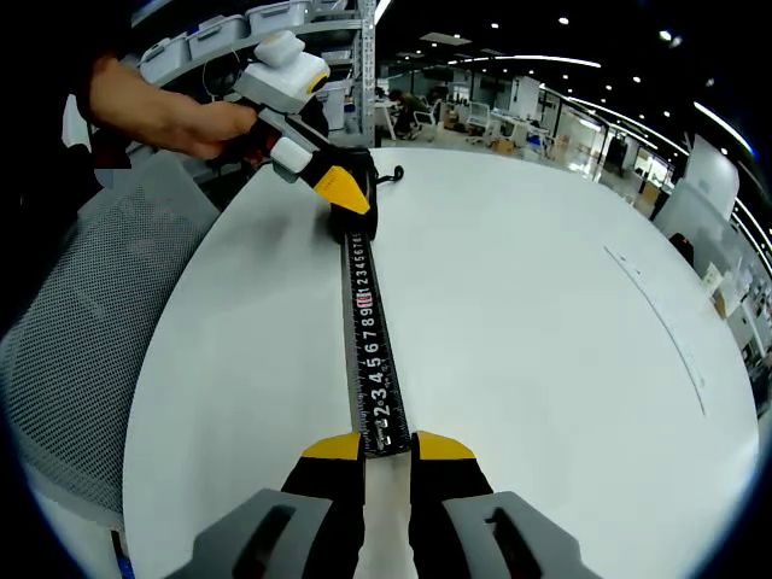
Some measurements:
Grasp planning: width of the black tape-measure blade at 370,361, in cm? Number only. 2.4
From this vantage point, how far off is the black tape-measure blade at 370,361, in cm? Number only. 14.3
